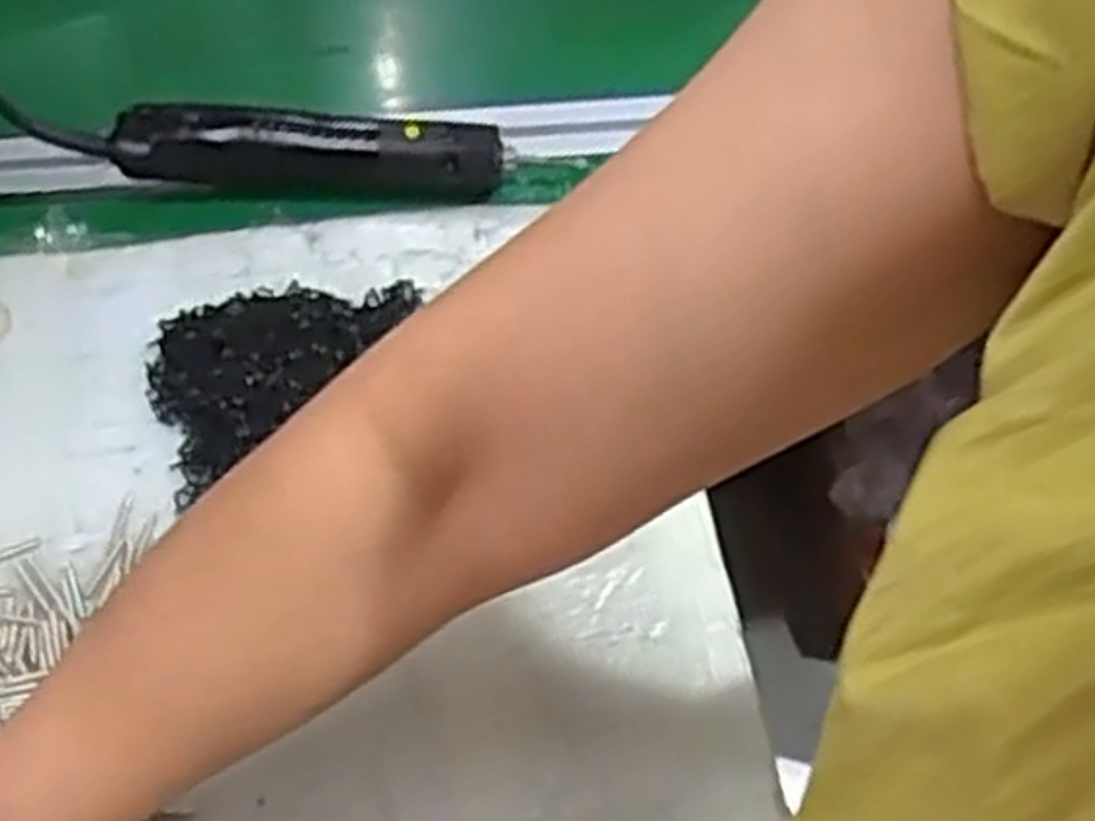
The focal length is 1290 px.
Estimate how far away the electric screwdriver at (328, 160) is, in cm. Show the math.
Opposite edges: (105, 142), (505, 170)
Physical span parallel to the image plane: about 20.8 cm
Span in pixels = sqrt((505 - 105)^2 + (170 - 142)^2) = 401 px
Depth = focal length * physical span / span in pixels = 1290 * 20.8 / 401 = 66.9 cm
